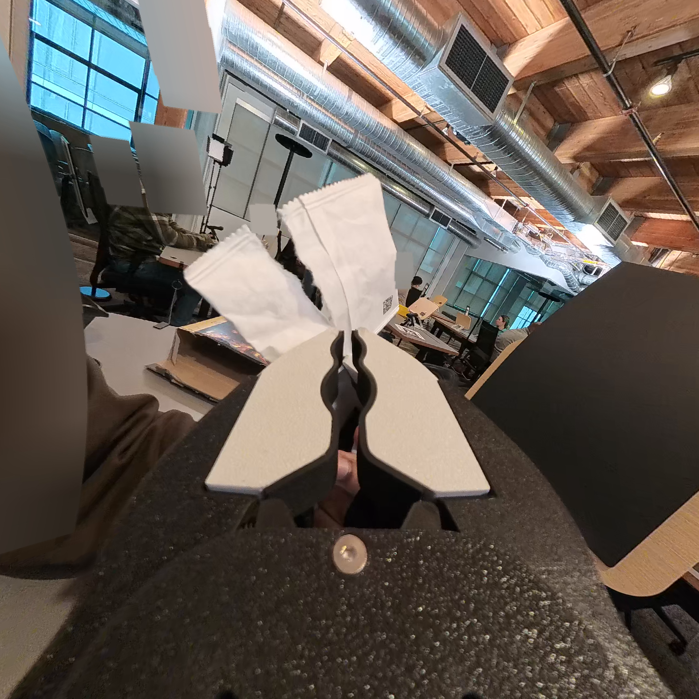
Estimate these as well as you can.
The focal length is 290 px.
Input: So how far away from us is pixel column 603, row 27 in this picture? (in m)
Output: 2.0
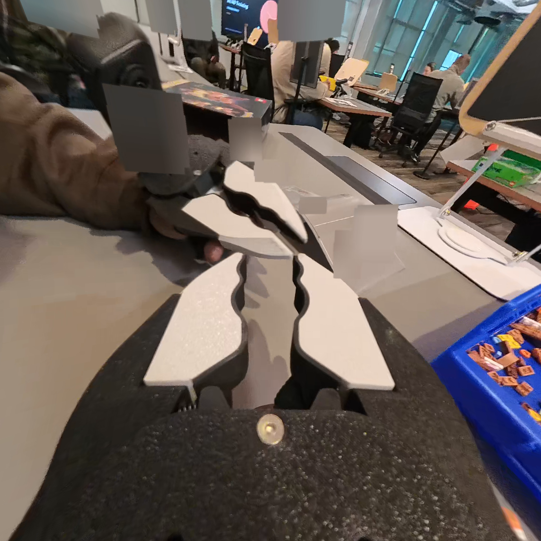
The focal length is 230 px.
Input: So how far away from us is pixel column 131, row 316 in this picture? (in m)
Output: 0.2
